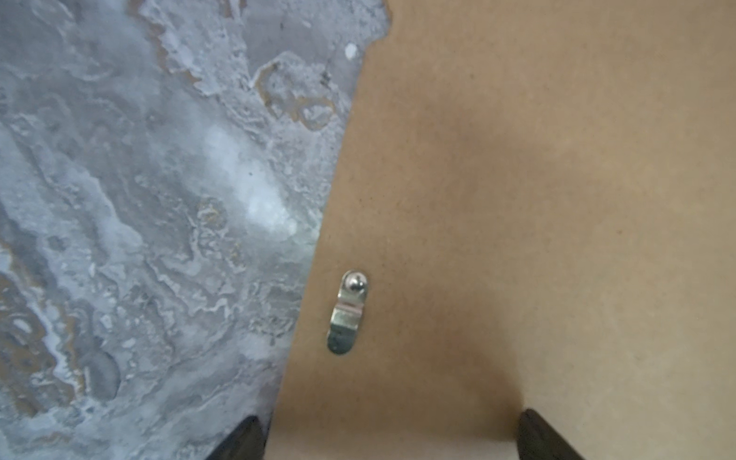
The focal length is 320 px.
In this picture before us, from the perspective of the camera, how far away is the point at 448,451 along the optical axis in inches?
3.68

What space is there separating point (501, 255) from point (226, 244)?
0.08 meters

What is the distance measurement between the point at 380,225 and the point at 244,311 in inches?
1.80

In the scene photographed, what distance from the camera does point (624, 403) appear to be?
0.09 meters

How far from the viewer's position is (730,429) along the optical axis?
0.286 ft

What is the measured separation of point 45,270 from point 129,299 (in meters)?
0.02

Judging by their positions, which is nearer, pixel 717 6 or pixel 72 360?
pixel 717 6

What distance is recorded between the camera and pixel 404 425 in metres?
0.09

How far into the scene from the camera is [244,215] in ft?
0.30

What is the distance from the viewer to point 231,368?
95 millimetres

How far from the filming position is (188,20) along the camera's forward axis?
0.09m

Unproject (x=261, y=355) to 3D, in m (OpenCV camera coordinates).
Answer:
(-0.031, 0.035, 0.094)

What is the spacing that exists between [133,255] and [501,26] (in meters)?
0.12

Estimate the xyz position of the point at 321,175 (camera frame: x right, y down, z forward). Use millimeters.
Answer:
(-12, -14, 88)

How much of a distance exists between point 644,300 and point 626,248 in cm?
1.6

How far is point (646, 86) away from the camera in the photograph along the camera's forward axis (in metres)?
0.08

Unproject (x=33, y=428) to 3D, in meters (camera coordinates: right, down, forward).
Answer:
(-0.102, 0.057, 0.100)

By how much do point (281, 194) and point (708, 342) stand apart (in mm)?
132

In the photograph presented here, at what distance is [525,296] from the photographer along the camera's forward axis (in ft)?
0.29
